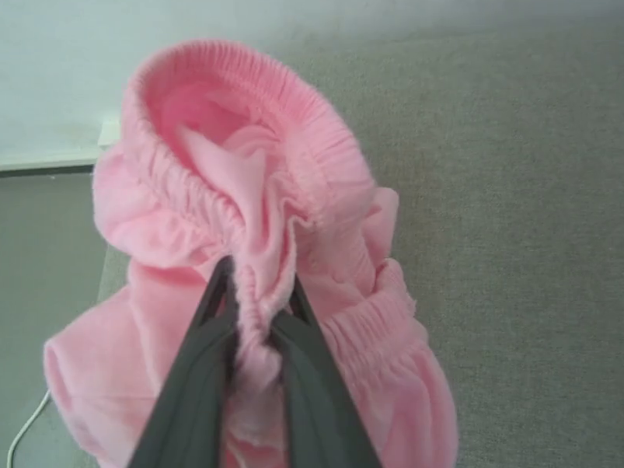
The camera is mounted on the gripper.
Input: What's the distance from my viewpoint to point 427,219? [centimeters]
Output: 27.3 cm
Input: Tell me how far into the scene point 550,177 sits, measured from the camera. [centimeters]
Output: 26.9 cm
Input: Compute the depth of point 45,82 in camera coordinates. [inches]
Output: 20.5 in
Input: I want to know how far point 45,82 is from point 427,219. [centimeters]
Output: 58.4 cm
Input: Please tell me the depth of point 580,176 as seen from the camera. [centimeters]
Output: 26.5 cm
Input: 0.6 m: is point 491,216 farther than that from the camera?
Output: No
